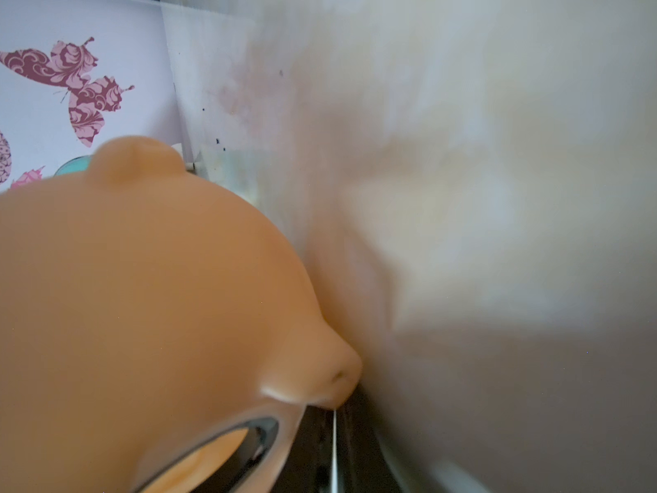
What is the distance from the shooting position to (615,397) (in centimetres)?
3.6

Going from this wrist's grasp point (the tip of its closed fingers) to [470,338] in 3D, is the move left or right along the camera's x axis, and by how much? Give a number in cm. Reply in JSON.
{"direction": "right", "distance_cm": 2.5}

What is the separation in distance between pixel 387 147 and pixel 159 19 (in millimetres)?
748

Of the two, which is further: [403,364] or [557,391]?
[403,364]

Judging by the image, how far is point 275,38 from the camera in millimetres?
106

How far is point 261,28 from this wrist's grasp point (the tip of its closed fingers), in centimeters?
13.9

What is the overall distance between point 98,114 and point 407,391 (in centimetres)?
72.0

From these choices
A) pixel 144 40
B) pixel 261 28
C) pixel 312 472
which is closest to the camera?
pixel 312 472

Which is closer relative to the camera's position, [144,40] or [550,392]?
[550,392]

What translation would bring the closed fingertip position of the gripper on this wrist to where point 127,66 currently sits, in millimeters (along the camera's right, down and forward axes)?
(-406, -386, 455)

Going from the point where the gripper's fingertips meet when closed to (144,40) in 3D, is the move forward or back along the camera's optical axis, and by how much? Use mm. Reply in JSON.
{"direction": "forward", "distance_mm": 462}

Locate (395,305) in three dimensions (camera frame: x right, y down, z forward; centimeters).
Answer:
(1.7, 1.4, 7.2)

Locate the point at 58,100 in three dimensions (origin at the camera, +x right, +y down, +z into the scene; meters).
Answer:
(-0.501, -0.252, 0.513)

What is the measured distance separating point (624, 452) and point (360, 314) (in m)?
0.059

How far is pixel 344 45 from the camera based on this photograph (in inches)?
2.73

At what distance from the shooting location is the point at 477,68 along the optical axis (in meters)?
0.043

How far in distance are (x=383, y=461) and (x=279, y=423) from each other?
0.100 ft

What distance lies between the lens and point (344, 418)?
77mm

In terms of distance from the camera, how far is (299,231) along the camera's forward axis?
0.119 meters

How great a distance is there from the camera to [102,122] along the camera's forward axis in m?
0.546

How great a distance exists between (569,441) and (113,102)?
748 mm

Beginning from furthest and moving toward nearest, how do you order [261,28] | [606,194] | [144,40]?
[144,40], [261,28], [606,194]

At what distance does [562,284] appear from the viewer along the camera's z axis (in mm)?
39

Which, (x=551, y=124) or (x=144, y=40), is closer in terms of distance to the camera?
(x=551, y=124)

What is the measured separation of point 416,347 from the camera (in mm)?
68

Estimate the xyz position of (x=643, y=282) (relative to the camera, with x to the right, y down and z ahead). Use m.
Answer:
(0.037, 0.004, 0.032)

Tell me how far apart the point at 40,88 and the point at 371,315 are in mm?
735
